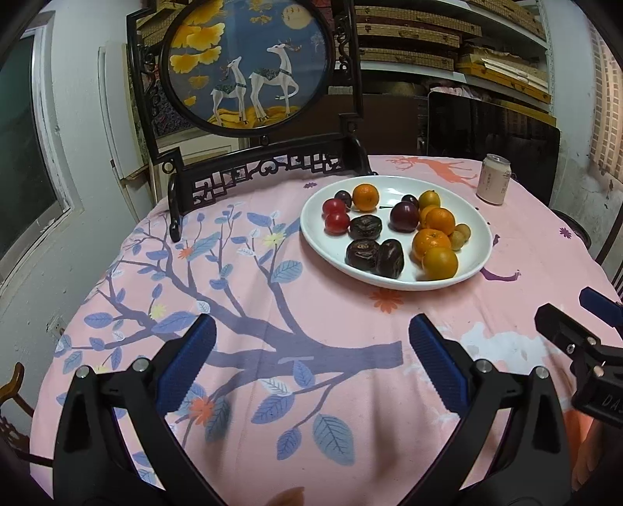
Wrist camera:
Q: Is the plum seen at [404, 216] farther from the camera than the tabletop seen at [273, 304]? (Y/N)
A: Y
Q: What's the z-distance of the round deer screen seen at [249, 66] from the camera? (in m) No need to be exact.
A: Judging by eye, the round deer screen seen at [249, 66] is 0.30 metres from the camera.
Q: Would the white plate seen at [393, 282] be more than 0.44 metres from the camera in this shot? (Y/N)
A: N
